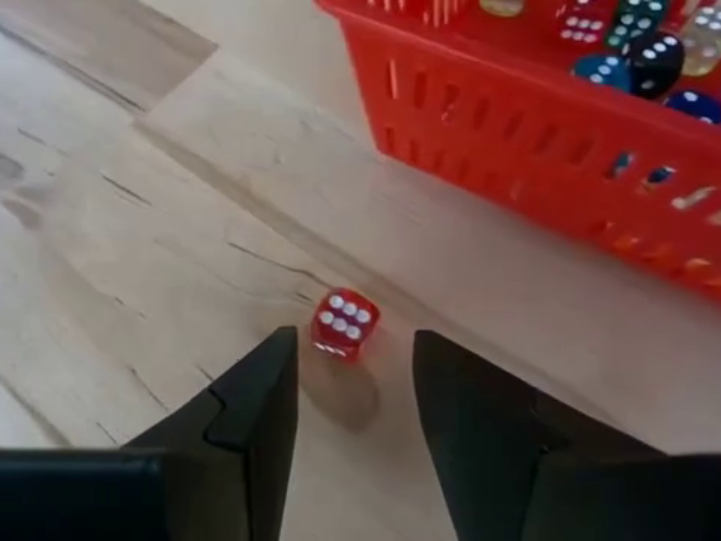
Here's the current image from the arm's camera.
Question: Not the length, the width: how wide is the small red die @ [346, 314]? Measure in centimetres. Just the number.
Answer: 1.4

